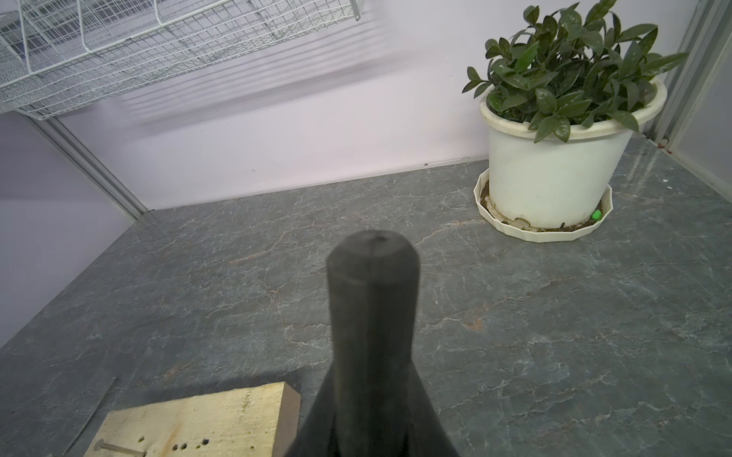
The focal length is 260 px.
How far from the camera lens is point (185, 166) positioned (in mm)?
633

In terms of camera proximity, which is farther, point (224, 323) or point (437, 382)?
point (224, 323)

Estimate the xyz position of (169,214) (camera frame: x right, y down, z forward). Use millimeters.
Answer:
(-508, -20, 657)

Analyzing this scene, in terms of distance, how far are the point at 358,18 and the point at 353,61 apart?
168 millimetres

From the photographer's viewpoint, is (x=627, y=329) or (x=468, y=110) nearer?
(x=627, y=329)

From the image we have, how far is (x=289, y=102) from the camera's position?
1.665 feet

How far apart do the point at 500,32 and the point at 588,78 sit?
0.712ft

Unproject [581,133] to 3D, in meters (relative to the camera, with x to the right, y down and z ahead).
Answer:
(0.196, -0.076, 0.235)

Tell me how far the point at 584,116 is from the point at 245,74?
1.728 ft

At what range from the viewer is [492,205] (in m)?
0.39

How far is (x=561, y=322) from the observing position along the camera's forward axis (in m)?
0.26

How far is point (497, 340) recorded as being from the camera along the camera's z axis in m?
0.26

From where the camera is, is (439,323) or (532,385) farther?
(439,323)

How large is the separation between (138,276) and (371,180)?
1.613ft

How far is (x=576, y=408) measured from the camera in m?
0.21

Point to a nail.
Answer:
[118,448]

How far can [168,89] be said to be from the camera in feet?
1.71

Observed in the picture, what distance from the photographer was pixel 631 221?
12.56 inches
